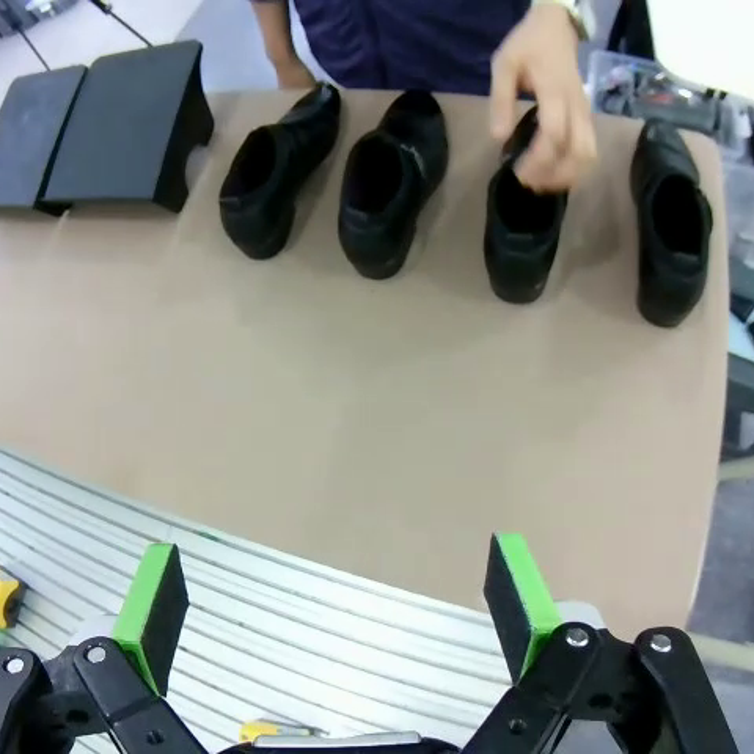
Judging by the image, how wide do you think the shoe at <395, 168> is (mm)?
90 millimetres.
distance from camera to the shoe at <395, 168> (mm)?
572 millimetres.
